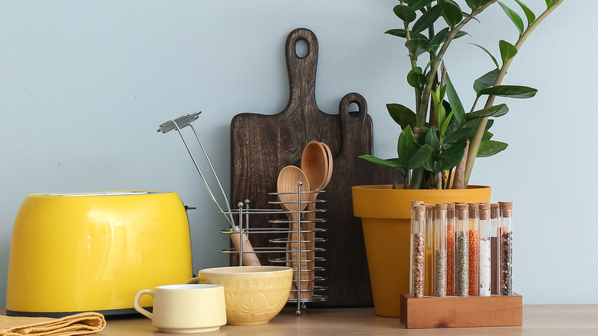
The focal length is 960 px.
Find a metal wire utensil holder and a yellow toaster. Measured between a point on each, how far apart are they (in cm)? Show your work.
Metal wire utensil holder: pixel (284, 241), depth ≈ 148.8 cm
Yellow toaster: pixel (95, 251), depth ≈ 138.2 cm
Offset across the image ≈ 27.2 cm
Depth offset = 148.8 - 138.2 = 10.6 cm
Total distance = sqrt(offset across the image^2 + depth offset^2) = sqrt(27.2^2 + 10.6^2) = 29.2 cm
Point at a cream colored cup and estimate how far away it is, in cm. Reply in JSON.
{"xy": [251, 291], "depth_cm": 135.8}
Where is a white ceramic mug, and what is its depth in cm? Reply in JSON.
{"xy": [185, 308], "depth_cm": 131.3}
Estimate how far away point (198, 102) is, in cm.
161.5
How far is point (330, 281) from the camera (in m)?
1.563
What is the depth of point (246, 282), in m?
1.356
